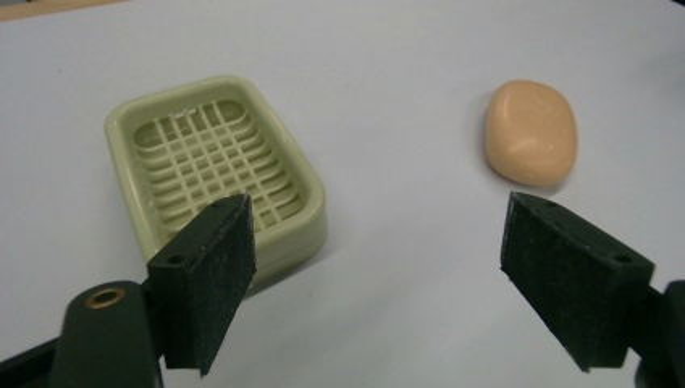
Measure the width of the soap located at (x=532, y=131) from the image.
About 5.8cm.
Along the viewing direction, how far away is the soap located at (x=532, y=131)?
About 21.8cm.
